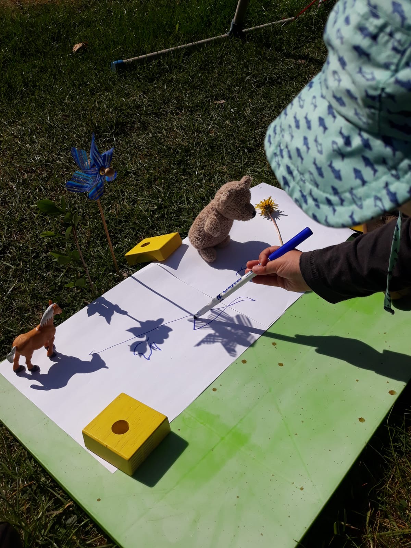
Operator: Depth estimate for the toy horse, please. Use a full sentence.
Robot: The toy horse lies at roughly 882 mm from the camera.
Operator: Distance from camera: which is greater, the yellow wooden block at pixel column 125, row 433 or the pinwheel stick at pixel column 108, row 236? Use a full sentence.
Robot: Comparing how far the yellow wooden block at pixel column 125, row 433 and the pinwheel stick at pixel column 108, row 236 are from the camera, the farther is the pinwheel stick.
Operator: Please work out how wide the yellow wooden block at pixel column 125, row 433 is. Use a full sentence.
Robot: The estimated width of the yellow wooden block at pixel column 125, row 433 is 84 mm.
